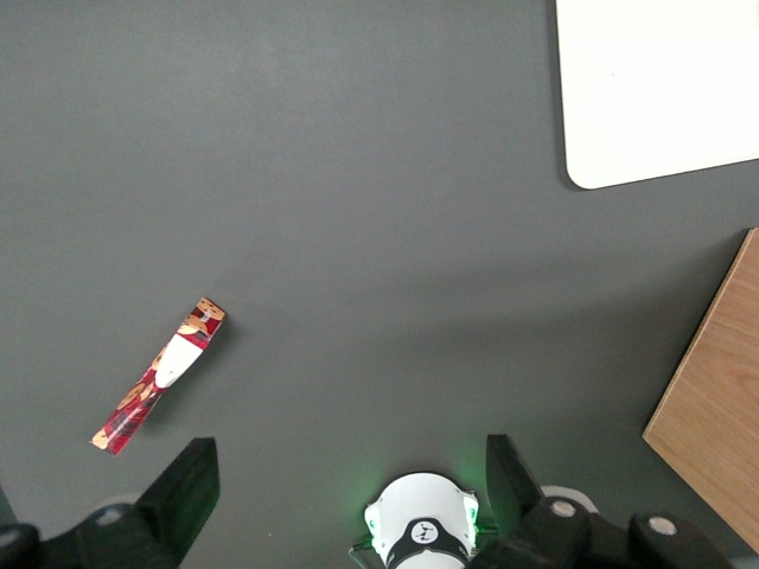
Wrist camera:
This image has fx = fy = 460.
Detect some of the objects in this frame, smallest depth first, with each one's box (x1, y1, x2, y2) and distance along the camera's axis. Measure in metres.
white board: [556, 0, 759, 188]; 0.576 m
red snack packet: [91, 298, 227, 455]; 0.596 m
brown wooden board: [644, 229, 759, 551]; 0.626 m

